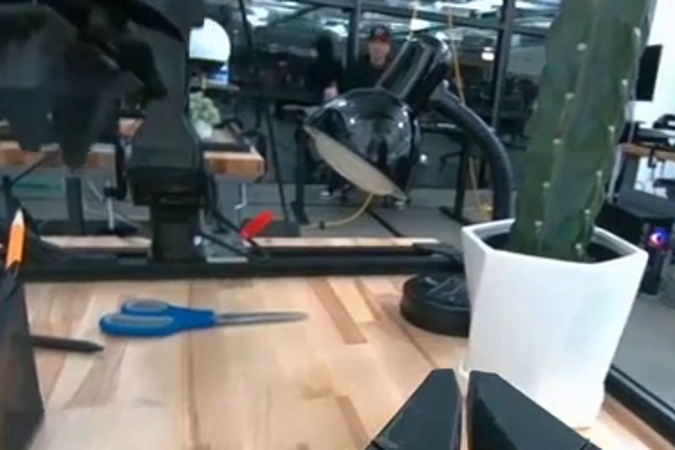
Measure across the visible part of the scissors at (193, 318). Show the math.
Actual span ≈ 19.0 cm
Edges: (101, 318), (304, 318)
Span in the image = 304 - 101 = 203 px
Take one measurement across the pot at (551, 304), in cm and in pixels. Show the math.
Actual span ≈ 11.8 cm
Edges: (470, 292), (620, 338)
Span in the image = √((620 - 470)² + (338 - 292)²) = 157 px
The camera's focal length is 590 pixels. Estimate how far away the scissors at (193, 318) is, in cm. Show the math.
Distance from the camera = focal length · actual span / span in the image = 590 · 19.0 / 203 = 55.2 cm
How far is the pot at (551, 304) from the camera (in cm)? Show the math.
Distance from the camera = focal length · actual span / span in the image = 590 · 11.8 / 157 = 44.3 cm
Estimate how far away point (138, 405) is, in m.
0.435
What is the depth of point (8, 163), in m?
1.426
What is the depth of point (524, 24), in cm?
479.9
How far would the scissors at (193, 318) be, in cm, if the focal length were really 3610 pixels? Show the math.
Distance from the camera = focal length · actual span / span in the image = 3610 · 19.0 / 203 = 337.9 cm
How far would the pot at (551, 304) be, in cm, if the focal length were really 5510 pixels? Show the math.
Distance from the camera = focal length · actual span / span in the image = 5510 · 11.8 / 157 = 414.1 cm
